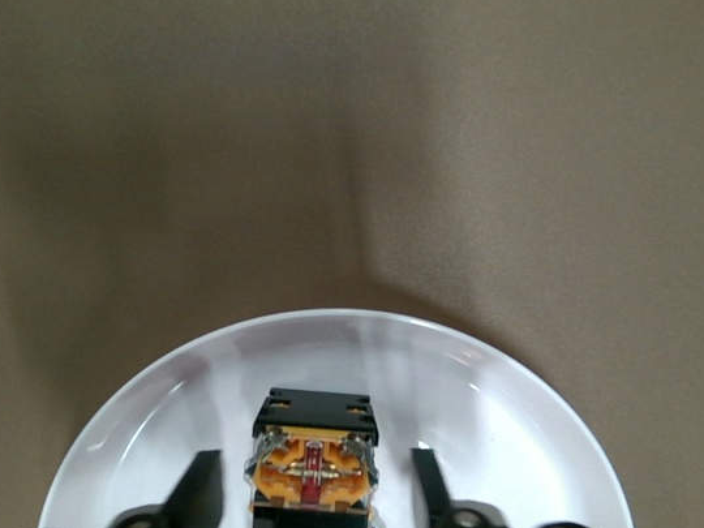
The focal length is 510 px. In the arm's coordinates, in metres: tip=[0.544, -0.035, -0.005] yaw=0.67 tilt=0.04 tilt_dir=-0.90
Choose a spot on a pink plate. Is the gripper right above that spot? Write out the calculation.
Pink plate: at (515, 456)
Going straight down, the gripper lands at: (315, 471)
Error right in the image ~ 0.064 m
Error up in the image ~ 0.005 m
Image right, in the arm's axes = (cos(yaw), sin(yaw)) = (cos(0.67), sin(0.67)) = (0.784, 0.621)
Image up, in the arm's axes = (-sin(yaw), cos(yaw)) = (-0.621, 0.784)
Move = error right * image right + error up * image up = 0.064 * (0.784, 0.621) + 0.005 * (-0.621, 0.784) = (0.047, 0.044) m
Goal = tip + move = (0.544, -0.035) + (0.047, 0.044) = (0.591, 0.009) m
Distance to move = sqrt(0.047**2 + 0.044**2) = 0.064 m
Lined up (within 0.02 m)? 0.064 >= 0.02, so no
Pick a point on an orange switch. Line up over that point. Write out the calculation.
Orange switch: at (313, 473)
Going straight down, the gripper lands at: (315, 471)
Error right in the image ~ 0.001 m
Error up in the image ~ 0.013 m
Image right, in the arm's axes = (cos(yaw), sin(yaw)) = (cos(0.67), sin(0.67)) = (0.784, 0.621)
Image up, in the arm's axes = (-sin(yaw), cos(yaw)) = (-0.621, 0.784)
Move = error right * image right + error up * image up = 0.001 * (0.784, 0.621) + 0.013 * (-0.621, 0.784) = (-0.007, 0.011) m
Goal = tip + move = (0.544, -0.035) + (-0.007, 0.011) = (0.537, -0.024) m
Distance to move = sqrt((-0.007)**2 + 0.011**2) = 0.013 m
Lined up before the move (within 0.02 m)? 0.013 < 0.02, so yes
